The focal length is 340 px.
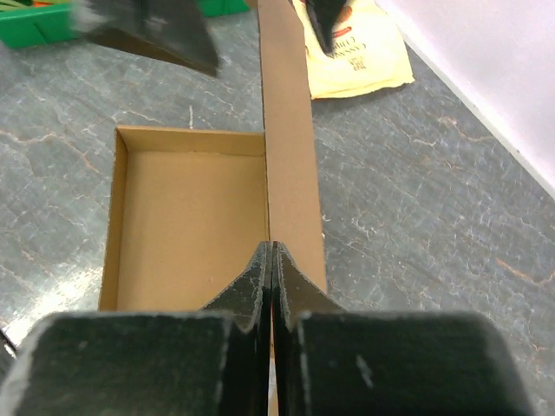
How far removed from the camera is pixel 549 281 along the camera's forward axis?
1.697ft

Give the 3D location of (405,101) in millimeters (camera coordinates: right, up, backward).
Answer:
(210, 173, -546)

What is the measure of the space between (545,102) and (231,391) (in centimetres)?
64.7

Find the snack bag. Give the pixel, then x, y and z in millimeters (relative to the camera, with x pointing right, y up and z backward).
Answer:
[364,61], at (135, 224, -513)

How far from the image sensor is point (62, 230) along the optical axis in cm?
39.9

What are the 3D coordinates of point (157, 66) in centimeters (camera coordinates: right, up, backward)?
(-16.8, 20.1, -47.6)

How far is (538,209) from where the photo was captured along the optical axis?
1.796ft

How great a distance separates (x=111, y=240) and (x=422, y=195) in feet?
1.415

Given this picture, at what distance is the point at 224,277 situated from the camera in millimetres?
420

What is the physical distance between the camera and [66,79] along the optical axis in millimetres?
446

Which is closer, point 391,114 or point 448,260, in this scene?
point 448,260

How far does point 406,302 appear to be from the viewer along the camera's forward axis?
18.21 inches

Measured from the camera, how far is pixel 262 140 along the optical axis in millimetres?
430

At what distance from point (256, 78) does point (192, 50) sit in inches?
14.06

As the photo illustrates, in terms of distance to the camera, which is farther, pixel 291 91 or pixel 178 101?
pixel 178 101

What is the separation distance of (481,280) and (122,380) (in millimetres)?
569

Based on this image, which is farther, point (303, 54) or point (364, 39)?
point (364, 39)

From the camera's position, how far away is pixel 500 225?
1.720 feet
